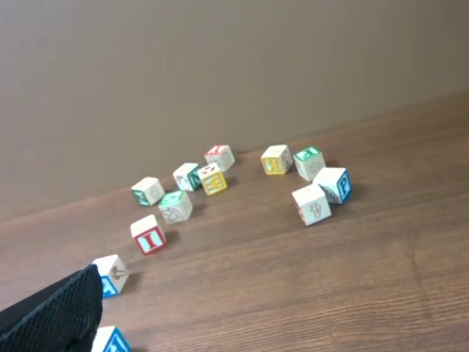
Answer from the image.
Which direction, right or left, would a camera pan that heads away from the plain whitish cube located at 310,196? left
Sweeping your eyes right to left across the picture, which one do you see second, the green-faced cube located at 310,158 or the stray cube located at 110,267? the stray cube
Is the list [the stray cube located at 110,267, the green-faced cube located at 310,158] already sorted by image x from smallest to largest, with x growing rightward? yes
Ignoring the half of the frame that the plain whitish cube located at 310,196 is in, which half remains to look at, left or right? left
